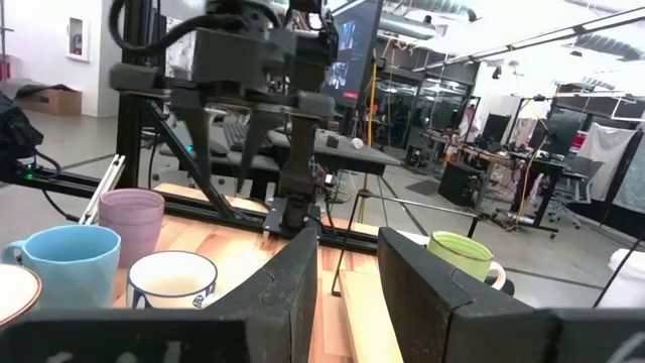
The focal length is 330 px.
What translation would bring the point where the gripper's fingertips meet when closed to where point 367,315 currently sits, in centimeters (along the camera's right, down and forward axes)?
(5.5, 16.5, 34.3)

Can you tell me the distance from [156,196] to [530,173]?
4.222 metres

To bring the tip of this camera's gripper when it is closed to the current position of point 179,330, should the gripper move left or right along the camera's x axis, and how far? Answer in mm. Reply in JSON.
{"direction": "left", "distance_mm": 25}

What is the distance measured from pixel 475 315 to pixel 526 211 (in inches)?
178.70

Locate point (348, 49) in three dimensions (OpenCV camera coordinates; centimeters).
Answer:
(9.3, -44.7, 109.3)

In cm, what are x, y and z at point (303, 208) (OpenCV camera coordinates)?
(-3.6, 5.4, 69.9)

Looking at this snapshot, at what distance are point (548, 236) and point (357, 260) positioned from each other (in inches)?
168.57

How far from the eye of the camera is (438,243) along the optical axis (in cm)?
45.4

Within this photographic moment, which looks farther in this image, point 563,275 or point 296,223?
point 563,275

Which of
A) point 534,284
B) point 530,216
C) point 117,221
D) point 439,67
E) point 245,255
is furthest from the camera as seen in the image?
point 439,67

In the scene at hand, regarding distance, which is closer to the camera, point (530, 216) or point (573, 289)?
point (573, 289)

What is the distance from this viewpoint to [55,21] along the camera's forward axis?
4.071m

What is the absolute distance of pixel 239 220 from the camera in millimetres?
698

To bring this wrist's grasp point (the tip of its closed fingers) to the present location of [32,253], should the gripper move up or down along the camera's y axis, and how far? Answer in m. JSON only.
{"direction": "down", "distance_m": 0.056}

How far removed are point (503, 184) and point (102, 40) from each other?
5564 millimetres

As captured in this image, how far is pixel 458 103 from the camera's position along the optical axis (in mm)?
5365

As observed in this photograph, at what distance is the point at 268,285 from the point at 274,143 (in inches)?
40.68

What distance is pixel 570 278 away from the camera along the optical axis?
2834mm

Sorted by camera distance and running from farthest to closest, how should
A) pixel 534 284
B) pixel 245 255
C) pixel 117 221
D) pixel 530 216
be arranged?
pixel 530 216 → pixel 534 284 → pixel 245 255 → pixel 117 221

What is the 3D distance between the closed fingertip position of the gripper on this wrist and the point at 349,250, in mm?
617

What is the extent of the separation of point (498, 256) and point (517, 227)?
124.0 cm

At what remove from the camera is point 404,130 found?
5.426m

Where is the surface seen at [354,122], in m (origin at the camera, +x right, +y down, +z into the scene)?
(0.123, -0.220, 1.190)

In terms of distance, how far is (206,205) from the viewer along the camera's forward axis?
2.379 ft

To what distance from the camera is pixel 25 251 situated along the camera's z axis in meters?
0.329

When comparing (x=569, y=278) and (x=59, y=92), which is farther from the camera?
(x=59, y=92)

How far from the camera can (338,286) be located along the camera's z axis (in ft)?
1.825
